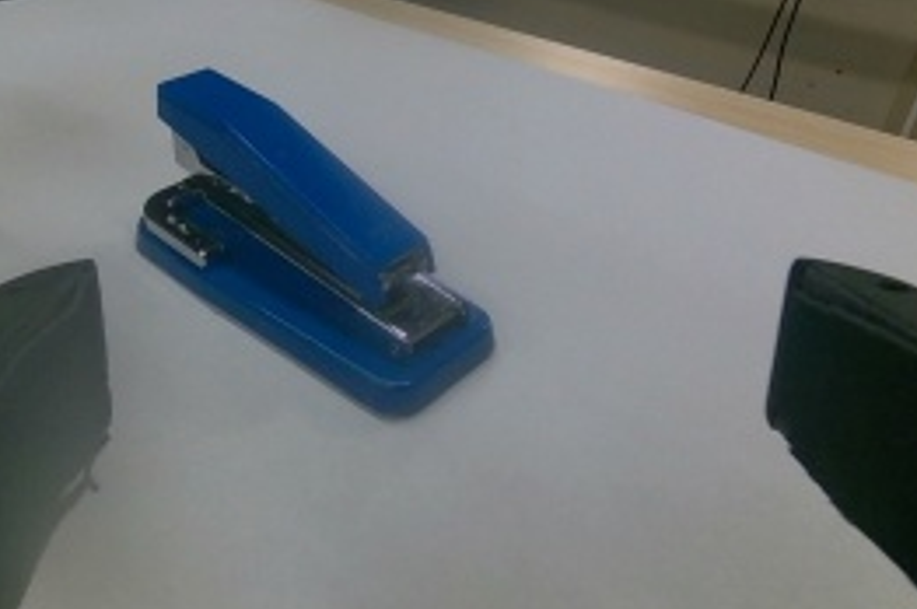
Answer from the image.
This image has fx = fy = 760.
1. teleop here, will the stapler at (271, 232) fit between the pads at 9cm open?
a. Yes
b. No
a.
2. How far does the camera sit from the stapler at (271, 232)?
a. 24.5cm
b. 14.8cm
a.
